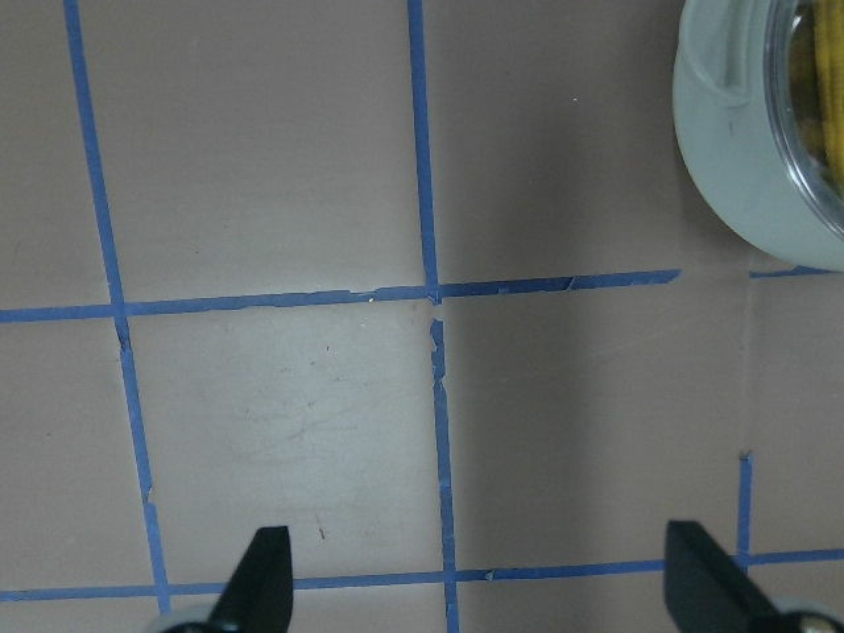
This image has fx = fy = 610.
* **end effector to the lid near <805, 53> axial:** 23 cm
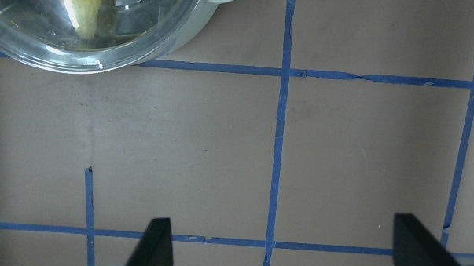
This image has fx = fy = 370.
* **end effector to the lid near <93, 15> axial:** 20 cm
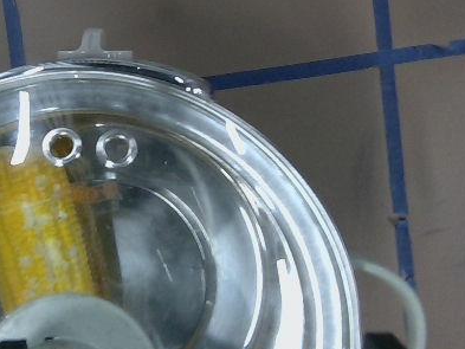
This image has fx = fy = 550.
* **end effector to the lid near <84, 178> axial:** 15 cm
